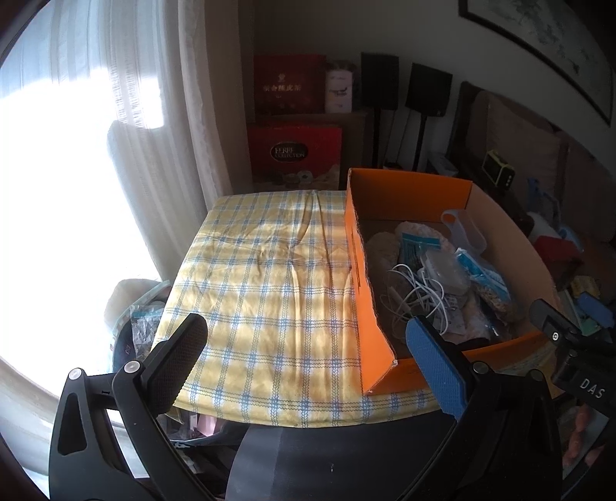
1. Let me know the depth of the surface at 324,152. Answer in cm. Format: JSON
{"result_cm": 70.2}
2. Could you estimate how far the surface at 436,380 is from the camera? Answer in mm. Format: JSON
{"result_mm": 70}
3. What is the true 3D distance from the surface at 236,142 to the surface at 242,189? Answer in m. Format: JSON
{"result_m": 0.132}
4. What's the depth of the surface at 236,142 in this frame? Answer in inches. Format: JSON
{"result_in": 20.8}
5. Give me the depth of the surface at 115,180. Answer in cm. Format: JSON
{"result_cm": 33.5}
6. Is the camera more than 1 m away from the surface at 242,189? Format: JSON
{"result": false}
